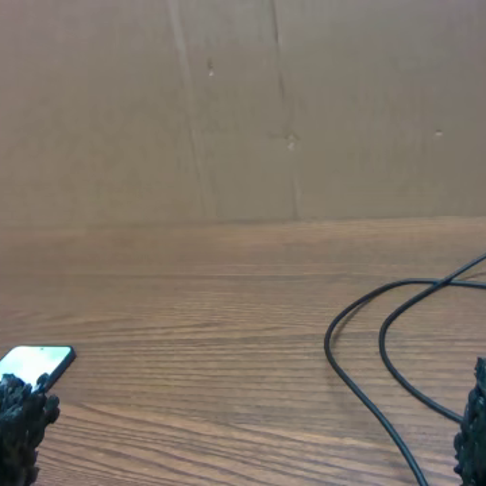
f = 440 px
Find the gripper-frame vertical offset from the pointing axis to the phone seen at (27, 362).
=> down: 21.1 centimeters
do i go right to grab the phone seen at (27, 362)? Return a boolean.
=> false
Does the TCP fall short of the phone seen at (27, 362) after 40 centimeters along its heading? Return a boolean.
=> false
